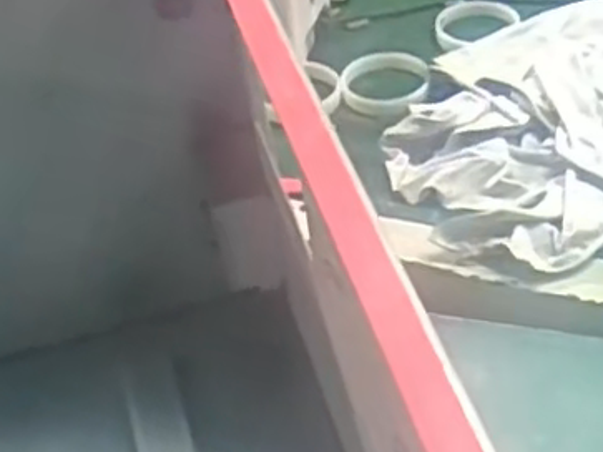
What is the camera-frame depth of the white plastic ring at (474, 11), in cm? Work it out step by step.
Edge pixels: (437, 44), (515, 9)
Real size parallel to the image plane ≈ 8.5 cm
Apparent size = √((515 - 437)² + (44 - 9)²) = 85 px
Focal length ≈ 1030 px
Distance = focal length × real size / apparent size = 1030 × 8.5 / 85 = 103.0 cm
